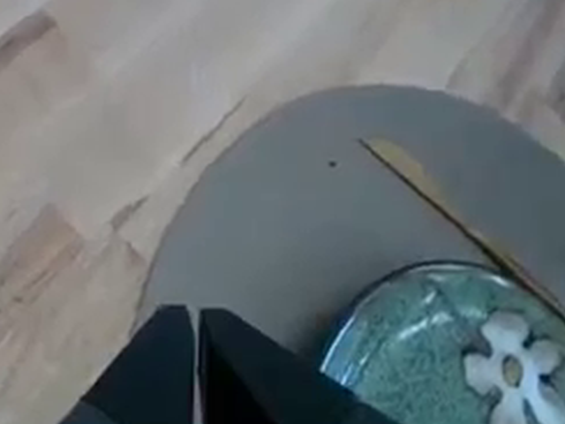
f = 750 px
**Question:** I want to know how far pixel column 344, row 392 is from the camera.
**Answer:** 8.1 cm

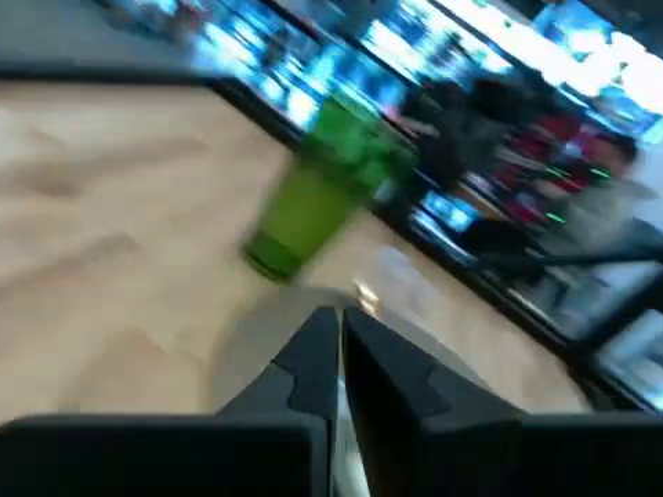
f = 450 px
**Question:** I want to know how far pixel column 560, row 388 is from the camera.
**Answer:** 63.5 cm

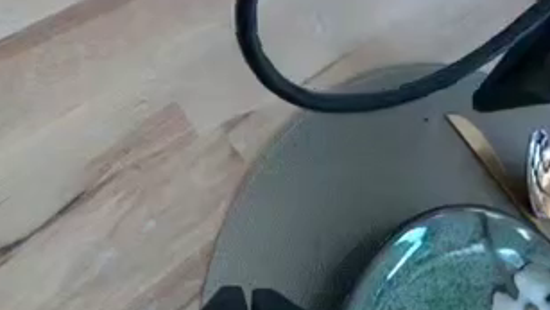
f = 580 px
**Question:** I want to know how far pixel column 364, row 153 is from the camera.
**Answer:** 34.4 cm

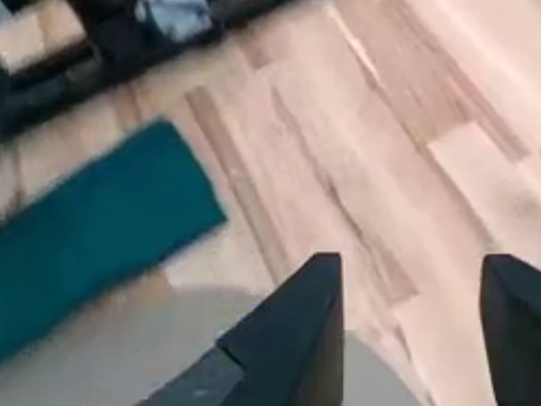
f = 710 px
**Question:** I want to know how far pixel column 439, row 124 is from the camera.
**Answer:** 55.1 cm

